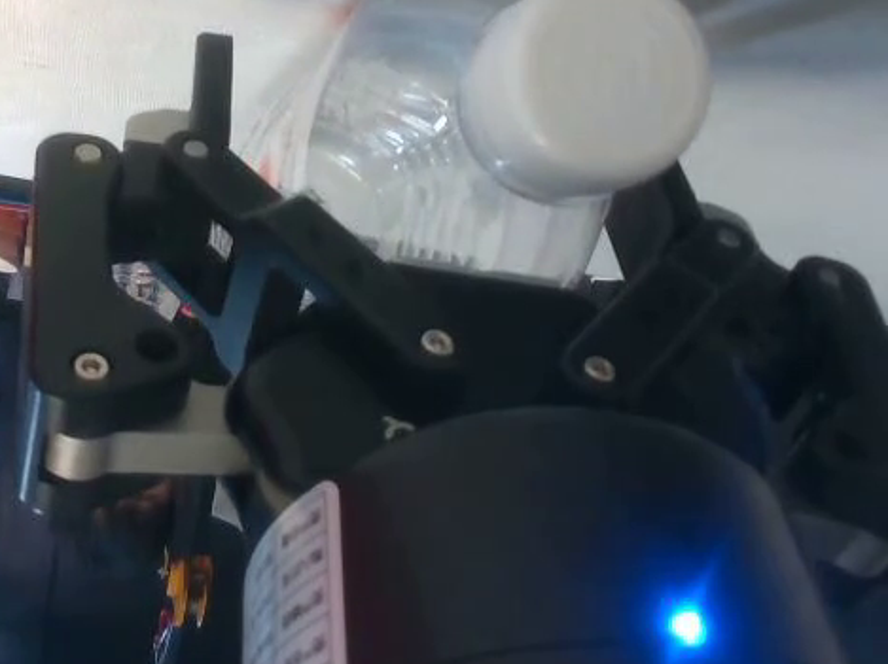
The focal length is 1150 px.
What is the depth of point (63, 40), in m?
0.326
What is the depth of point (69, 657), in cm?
457.2
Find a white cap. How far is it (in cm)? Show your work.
Location: (587, 84)
Endpoints: (468, 145), (697, 30)
Size in the image = √((697 − 468)² + (145 − 30)²) = 256 px
Physical size ≈ 3.9 cm
Distance from the camera = focal length × physical size / size in the image = 1150 × 3.9 / 256 = 17.5 cm
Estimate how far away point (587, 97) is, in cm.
18.0
